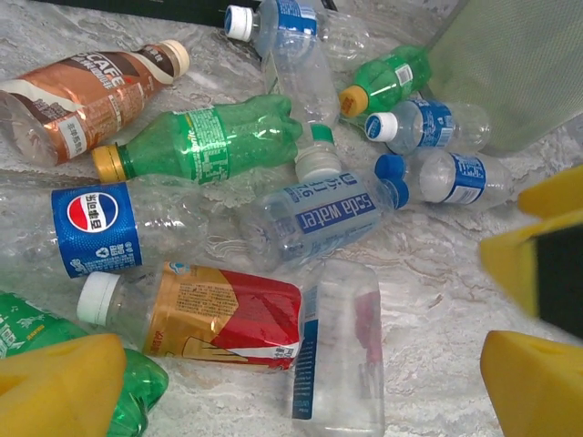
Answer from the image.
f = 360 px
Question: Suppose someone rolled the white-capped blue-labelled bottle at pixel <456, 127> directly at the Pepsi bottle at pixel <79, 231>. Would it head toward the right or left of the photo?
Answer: left

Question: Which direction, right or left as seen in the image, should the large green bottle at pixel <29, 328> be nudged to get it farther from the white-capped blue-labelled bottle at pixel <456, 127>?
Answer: left

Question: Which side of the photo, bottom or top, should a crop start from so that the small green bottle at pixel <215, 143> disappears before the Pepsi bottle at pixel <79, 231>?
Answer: top

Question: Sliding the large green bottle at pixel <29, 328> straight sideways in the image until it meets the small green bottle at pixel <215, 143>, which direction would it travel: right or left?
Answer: right

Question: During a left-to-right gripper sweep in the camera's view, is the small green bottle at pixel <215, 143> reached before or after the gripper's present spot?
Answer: before

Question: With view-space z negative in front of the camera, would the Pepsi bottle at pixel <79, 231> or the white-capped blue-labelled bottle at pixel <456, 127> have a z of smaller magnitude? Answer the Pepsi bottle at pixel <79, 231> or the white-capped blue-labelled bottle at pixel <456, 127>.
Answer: the Pepsi bottle

